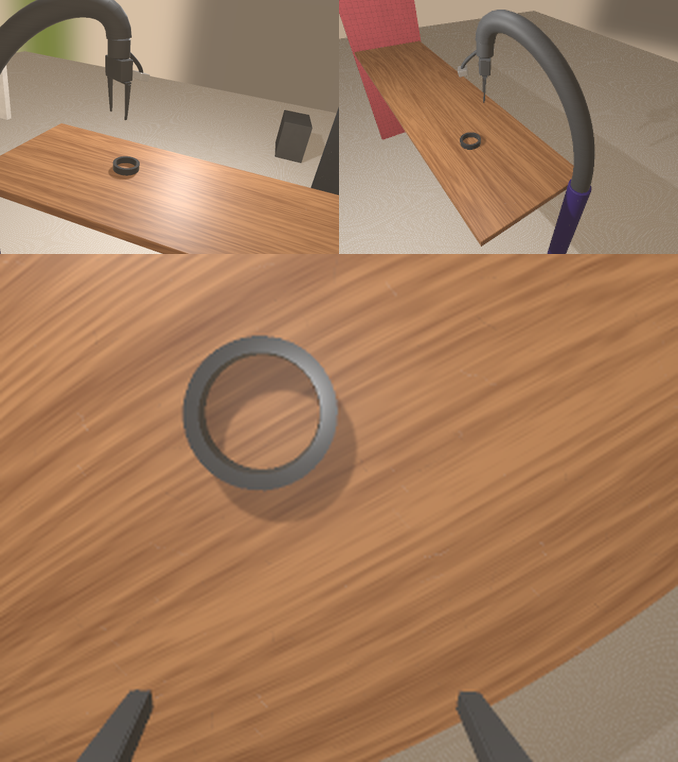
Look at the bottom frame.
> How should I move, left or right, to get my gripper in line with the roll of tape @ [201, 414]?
left
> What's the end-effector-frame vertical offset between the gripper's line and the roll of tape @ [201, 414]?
5.7 cm up
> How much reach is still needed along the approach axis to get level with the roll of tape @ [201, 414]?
21.3 cm
